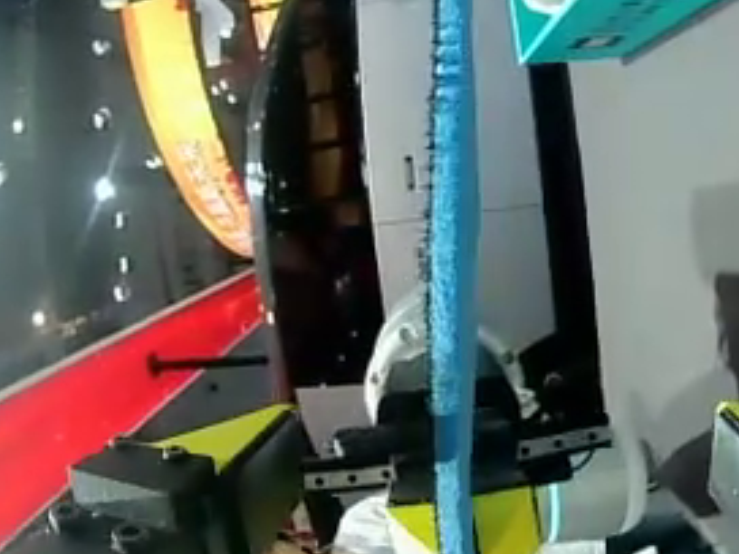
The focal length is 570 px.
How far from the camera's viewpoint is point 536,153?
252.2cm

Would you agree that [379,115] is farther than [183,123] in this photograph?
No

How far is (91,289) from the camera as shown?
6.30 metres

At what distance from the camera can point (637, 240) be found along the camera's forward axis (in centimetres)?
71.7

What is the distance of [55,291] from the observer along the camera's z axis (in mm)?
5777

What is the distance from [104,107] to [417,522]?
732.8 centimetres

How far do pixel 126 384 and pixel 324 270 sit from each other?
4821mm

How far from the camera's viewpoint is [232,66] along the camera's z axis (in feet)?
21.84

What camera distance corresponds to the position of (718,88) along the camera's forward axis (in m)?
0.43

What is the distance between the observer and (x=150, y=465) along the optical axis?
3.27 inches

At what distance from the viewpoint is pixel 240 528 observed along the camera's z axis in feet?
0.30

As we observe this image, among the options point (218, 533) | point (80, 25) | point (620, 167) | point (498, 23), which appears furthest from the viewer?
point (80, 25)

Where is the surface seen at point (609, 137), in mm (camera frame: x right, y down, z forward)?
(341, -200, 758)

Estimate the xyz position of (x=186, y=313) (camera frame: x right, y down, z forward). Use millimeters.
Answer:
(-2392, 506, 7223)

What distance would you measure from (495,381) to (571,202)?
248.8 cm

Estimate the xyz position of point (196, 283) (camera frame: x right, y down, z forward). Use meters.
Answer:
(-2.258, 0.125, 7.297)

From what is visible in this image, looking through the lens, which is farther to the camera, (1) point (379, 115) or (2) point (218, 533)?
(1) point (379, 115)

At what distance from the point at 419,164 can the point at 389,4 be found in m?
0.77

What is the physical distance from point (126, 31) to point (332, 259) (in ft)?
18.34

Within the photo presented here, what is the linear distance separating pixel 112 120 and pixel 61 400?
3.33 metres

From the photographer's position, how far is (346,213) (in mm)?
2716

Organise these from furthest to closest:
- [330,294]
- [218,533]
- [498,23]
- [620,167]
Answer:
[330,294], [498,23], [620,167], [218,533]

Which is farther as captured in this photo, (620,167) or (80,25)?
(80,25)
